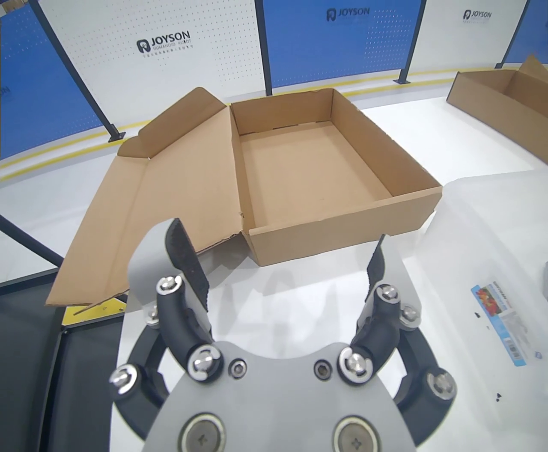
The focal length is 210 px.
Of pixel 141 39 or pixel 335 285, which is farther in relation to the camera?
pixel 141 39

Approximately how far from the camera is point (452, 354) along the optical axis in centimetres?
17.1

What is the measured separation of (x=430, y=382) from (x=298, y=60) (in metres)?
2.202

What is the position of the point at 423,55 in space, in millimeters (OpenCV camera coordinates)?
(1556, -1681, 1853)

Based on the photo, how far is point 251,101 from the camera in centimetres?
39.8

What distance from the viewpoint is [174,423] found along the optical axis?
0.050 m

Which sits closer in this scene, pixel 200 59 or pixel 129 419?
pixel 129 419

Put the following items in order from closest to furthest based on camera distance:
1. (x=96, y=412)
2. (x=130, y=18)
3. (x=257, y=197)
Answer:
1. (x=257, y=197)
2. (x=96, y=412)
3. (x=130, y=18)

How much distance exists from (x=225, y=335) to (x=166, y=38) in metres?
1.992

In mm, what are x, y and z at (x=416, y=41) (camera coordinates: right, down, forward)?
(1414, -1725, 1746)

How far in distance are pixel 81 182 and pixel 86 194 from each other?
6.42 inches

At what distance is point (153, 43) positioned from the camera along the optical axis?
137.8 centimetres

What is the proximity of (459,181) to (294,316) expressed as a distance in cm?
19.6

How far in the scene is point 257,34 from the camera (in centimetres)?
151.8

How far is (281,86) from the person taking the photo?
5.885 feet

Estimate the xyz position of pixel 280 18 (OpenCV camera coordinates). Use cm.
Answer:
(10.6, -155.7, 145.4)

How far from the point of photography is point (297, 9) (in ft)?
4.671

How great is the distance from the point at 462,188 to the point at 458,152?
0.910ft

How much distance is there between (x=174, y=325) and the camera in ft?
0.240

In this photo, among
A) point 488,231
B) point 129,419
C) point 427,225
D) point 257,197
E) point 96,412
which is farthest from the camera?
point 96,412

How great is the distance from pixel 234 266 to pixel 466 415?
0.255 metres

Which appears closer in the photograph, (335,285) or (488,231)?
(488,231)

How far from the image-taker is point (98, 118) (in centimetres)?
155.1
